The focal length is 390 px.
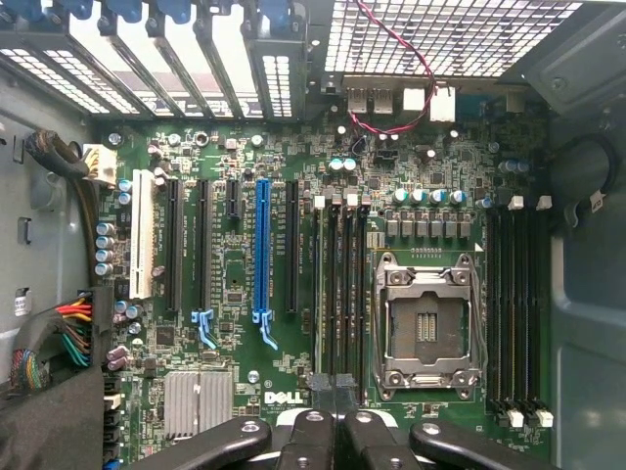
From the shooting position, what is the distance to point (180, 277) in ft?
0.878

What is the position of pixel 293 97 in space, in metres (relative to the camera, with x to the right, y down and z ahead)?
(-0.011, -0.086, 0.232)

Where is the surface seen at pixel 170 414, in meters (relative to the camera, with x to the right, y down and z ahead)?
(-0.096, 0.119, 0.259)

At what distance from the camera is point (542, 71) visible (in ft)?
0.718

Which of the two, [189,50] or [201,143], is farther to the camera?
[201,143]

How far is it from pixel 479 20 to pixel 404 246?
145 mm

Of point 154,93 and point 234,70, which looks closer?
point 234,70

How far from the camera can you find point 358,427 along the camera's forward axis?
0.304 ft

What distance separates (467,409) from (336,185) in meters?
0.186

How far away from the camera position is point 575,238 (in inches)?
10.23

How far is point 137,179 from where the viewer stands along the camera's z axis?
25.7cm

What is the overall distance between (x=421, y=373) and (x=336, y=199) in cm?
13.5

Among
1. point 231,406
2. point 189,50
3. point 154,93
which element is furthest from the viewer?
point 231,406

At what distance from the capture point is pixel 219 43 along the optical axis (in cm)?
17.3

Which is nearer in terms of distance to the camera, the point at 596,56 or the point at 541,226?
the point at 596,56

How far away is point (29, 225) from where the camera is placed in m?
0.213

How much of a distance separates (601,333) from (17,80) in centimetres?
36.3

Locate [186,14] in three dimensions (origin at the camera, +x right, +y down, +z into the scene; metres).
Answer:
(-0.053, -0.095, 0.160)

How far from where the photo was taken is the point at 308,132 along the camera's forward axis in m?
0.277

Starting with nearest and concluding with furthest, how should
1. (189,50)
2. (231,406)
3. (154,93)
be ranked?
(189,50) → (154,93) → (231,406)

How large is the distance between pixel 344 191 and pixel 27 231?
19.3 centimetres

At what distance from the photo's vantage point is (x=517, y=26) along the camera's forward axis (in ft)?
0.622

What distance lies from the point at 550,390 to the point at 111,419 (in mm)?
308
